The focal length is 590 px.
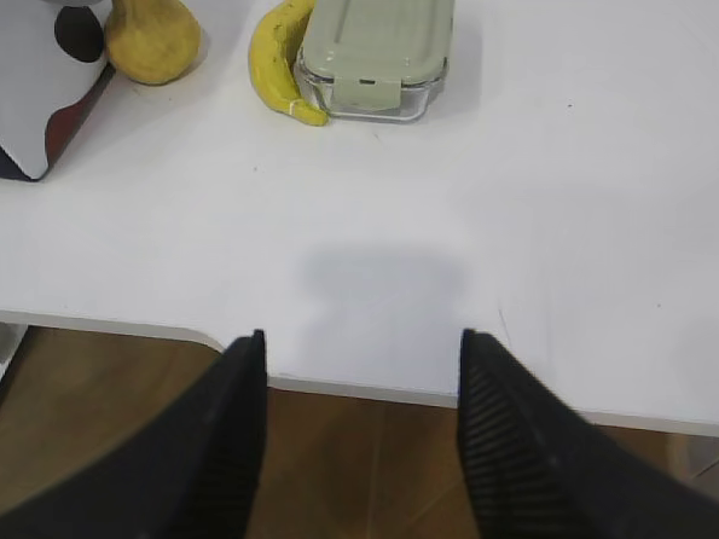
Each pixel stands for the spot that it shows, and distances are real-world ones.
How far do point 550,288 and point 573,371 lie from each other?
5.5 centimetres

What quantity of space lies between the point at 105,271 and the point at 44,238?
2.11 inches

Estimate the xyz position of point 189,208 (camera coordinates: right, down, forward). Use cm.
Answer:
(-11.7, -4.2, 40.9)

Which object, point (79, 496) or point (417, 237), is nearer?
point (79, 496)

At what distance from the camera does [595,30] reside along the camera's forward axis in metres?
0.51

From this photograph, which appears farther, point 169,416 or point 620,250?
point 620,250

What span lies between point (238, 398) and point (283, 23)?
1.340 feet

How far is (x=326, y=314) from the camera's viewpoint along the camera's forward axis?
362 mm

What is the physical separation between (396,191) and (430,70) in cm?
8.5

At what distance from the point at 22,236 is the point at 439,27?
318 mm

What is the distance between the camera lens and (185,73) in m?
0.48

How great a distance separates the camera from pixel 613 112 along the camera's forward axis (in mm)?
454

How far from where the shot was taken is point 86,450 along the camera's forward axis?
114.2cm

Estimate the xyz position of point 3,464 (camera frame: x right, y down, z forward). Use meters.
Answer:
(-0.662, 0.362, 1.130)

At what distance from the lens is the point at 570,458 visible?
0.08m

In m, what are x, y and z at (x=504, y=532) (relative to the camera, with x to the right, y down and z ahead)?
(0.022, 0.040, 0.092)

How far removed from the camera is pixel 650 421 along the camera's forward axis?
1.079 feet

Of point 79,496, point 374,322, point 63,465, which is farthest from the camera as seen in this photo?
point 63,465

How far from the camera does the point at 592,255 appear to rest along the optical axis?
38.3 cm

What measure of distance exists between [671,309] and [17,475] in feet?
3.84

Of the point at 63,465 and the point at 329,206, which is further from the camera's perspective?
the point at 63,465

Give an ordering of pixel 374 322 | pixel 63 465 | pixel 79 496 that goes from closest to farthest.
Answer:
pixel 79 496 < pixel 374 322 < pixel 63 465

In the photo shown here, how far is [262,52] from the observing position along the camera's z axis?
43.8 cm
